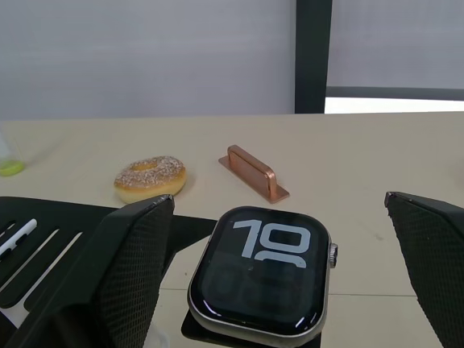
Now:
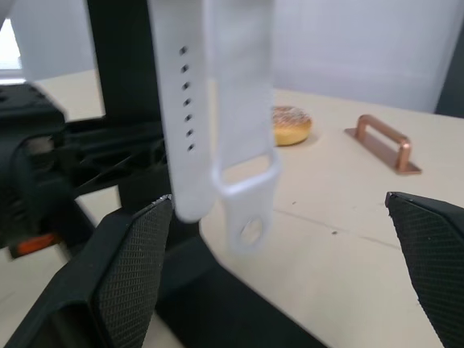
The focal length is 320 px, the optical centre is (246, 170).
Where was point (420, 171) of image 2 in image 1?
[287, 195]
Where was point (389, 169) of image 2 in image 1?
[263, 199]
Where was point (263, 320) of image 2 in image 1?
out of view
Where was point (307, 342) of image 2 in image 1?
out of view
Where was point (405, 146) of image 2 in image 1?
[270, 176]
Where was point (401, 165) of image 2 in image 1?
[272, 194]
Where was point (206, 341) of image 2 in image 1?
out of view
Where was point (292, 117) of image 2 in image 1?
[164, 173]
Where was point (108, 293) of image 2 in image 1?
on the gripper
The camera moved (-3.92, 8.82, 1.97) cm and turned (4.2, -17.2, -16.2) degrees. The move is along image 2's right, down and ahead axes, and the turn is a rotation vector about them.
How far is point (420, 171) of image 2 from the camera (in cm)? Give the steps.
Same point in image 1: (287, 195)
Lens distortion: small
With the camera's turn undone = (287, 195) rotated by (-4.2, 17.2, 16.2) degrees = (378, 248)
Parallax in y = 248 − 171 = 77 px
Pixels from centre = 248 − 170 = 78 px
Depth = (focal length × move down − pixels from centre × move ahead) ÷ parallax = (320 × 8.82 − 78 × 1.97) ÷ 77 = (2822.4 − 153.66) ÷ 77 = 2668.74 ÷ 77 = 34.7 cm
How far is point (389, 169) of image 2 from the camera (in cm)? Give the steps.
Same point in image 1: (263, 199)
Lens distortion: small
With the camera's turn undone = (263, 199) rotated by (-4.2, 17.2, 16.2) degrees = (350, 243)
Parallax in y = 243 − 169 = 74 px
Pixels from centre = 243 − 170 = 73 px
Depth = (focal length × move down − pixels from centre × move ahead) ÷ parallax = (320 × 8.82 − 73 × 1.97) ÷ 74 = (2822.4 − 143.81) ÷ 74 = 2678.59 ÷ 74 = 36.2 cm
